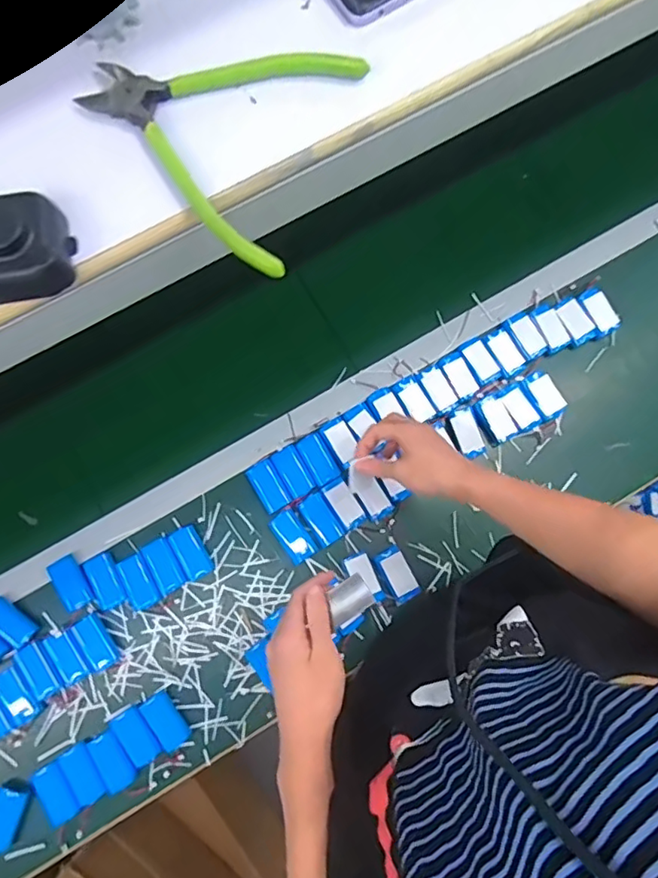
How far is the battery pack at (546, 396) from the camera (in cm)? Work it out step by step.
Edges: (531, 374), (559, 417)
Physical span across the line of sight ≈ 7.1 cm
Span in the image = √((559 - 531)² + (417 - 374)²) = 51 px
Focal length ≈ 570 px
Depth = focal length · physical span / span in the image = 570 · 7.1 / 51 = 79.4 cm
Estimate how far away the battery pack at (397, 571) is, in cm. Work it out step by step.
Edges: (385, 550), (410, 599)
Physical span across the line of sight ≈ 7.2 cm
Span in the image = √((410 - 385)² + (599 - 550)²) = 55 px
Depth = focal length · physical span / span in the image = 570 · 7.2 / 55 = 74.6 cm
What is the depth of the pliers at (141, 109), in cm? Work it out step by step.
Edges: (96, 65), (368, 65)
Physical span across the line of sight ≈ 14.4 cm
Span in the image = 368 - 96 = 272 px
Depth = focal length · physical span / span in the image = 570 · 14.4 / 272 = 30.2 cm
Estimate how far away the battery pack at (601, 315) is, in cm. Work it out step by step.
Edges: (586, 289), (614, 331)
Physical span across the line of sight ≈ 7.1 cm
Span in the image = √((614 - 586)² + (331 - 289)²) = 50 px
Depth = focal length · physical span / span in the image = 570 · 7.1 / 50 = 80.9 cm
